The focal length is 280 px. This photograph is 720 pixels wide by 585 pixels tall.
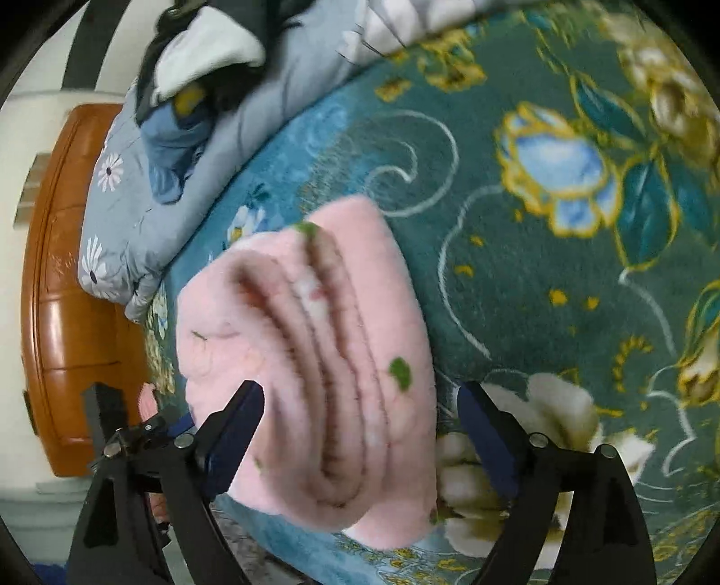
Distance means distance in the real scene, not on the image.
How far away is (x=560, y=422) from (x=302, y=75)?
32.8 cm

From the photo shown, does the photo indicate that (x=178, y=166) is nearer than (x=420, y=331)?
No

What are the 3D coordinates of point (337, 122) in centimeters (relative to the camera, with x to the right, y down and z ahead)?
(-1.7, -15.8, 19.8)

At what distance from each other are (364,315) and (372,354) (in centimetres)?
2.1

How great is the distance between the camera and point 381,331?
14.4 centimetres

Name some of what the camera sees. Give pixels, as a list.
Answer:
- brown wooden cabinet [68, 293]
- garment [315, 351]

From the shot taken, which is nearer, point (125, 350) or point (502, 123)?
point (502, 123)

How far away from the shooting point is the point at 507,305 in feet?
0.430

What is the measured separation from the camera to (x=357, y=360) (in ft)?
0.482

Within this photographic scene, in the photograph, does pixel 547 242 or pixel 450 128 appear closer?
pixel 547 242

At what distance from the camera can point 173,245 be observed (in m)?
0.420

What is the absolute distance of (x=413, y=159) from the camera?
6.28 inches

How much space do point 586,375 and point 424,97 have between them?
20.1 cm

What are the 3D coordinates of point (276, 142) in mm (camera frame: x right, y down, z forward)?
(-87, -177, 252)

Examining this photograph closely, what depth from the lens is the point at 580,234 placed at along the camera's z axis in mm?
102

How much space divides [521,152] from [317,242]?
0.423 feet

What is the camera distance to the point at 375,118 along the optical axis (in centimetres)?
17.4

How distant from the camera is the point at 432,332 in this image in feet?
0.525
